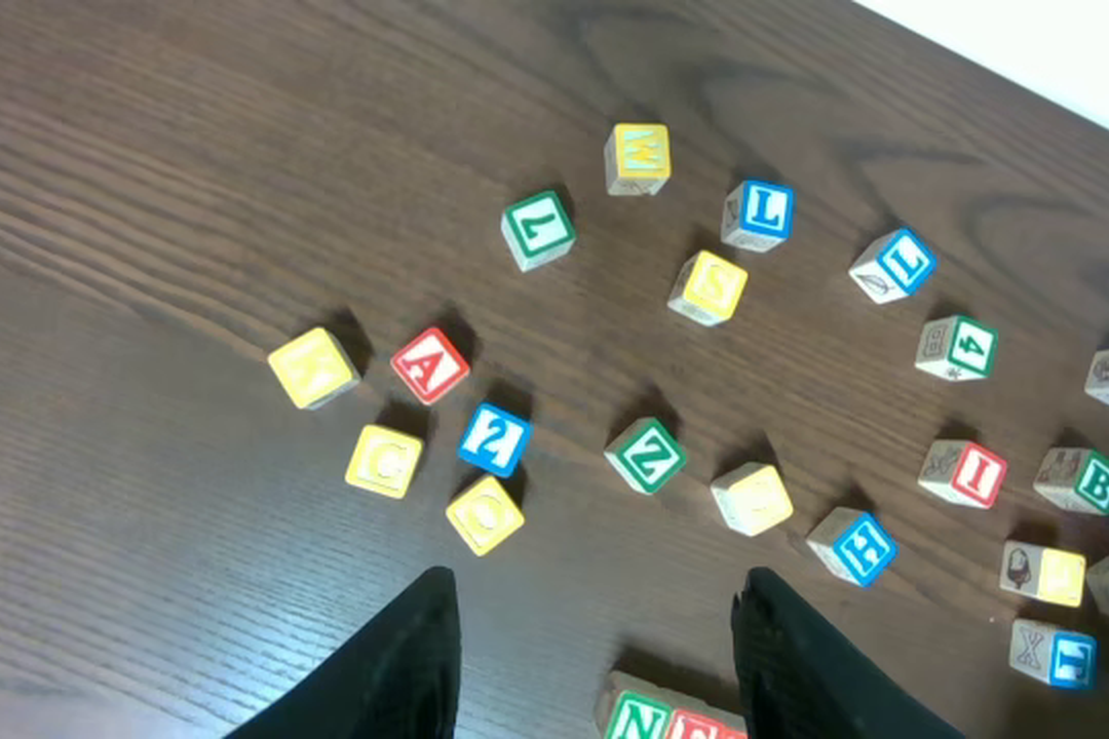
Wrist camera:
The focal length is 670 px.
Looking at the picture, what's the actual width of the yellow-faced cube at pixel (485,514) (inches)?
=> 1.2
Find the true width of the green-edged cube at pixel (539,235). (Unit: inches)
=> 1.4
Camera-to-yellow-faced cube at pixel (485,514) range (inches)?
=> 13.2
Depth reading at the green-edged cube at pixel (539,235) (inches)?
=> 13.9
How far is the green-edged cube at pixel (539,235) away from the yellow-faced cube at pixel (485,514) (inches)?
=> 5.8
